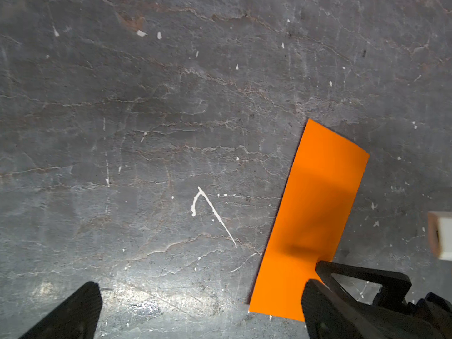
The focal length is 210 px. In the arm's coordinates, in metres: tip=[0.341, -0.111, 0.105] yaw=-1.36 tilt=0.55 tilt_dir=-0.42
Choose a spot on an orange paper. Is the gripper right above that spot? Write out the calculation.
Orange paper: at (330, 161)
Going straight down, the gripper lands at: (162, 235)
Error right in the image ~ 0.193 m
Error up in the image ~ 0.063 m
Image right, in the arm's axes = (cos(yaw), sin(yaw)) = (cos(-1.36), sin(-1.36)) = (0.209, -0.978)
Image up, in the arm's axes = (-sin(yaw), cos(yaw)) = (0.978, 0.209)
Move = error right * image right + error up * image up = 0.193 * (0.209, -0.978) + 0.063 * (0.978, 0.209) = (0.102, -0.176) m
Target = tip + move = (0.341, -0.111) + (0.102, -0.176) = (0.443, -0.287) m
Distance to move = sqrt(0.102**2 + (-0.176)**2) = 0.203 m
Lined up (within 0.02 m)? 0.203 >= 0.02, so no
